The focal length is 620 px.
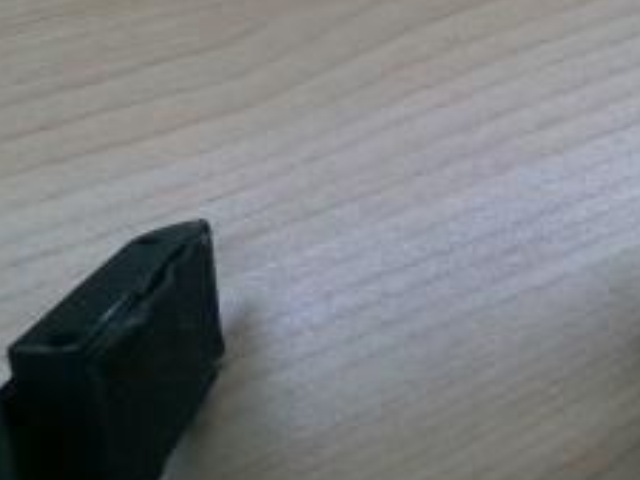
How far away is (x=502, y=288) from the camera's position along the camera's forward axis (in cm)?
10.5

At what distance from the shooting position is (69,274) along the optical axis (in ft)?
0.378

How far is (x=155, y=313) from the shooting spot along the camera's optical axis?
7.5cm

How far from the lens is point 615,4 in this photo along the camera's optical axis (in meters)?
0.132

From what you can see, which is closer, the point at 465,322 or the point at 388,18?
the point at 465,322

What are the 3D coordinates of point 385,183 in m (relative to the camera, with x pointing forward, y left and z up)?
(0.117, -0.013, 0.011)

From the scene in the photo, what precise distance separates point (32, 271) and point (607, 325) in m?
0.101

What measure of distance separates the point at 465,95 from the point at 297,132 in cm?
3.5

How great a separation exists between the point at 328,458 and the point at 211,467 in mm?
18

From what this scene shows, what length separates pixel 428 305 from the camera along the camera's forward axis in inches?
4.12

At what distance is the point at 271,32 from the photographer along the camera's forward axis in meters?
0.138

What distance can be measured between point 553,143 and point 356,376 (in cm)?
5.9

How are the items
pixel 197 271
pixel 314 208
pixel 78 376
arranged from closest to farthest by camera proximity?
pixel 78 376 < pixel 197 271 < pixel 314 208

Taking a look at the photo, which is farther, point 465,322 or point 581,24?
point 581,24

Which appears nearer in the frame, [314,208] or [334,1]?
[314,208]

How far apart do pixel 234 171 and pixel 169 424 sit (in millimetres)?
55

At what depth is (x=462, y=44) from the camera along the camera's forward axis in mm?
131

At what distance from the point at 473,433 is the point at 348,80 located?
7.5 cm

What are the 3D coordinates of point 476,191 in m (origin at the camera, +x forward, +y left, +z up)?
(0.114, -0.030, 0.009)

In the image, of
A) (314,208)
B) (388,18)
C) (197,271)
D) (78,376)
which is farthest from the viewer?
(388,18)

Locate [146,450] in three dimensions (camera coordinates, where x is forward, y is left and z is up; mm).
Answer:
(75, 20, -24)

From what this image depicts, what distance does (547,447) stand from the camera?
3.63 inches

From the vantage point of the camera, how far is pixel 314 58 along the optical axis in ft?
0.437
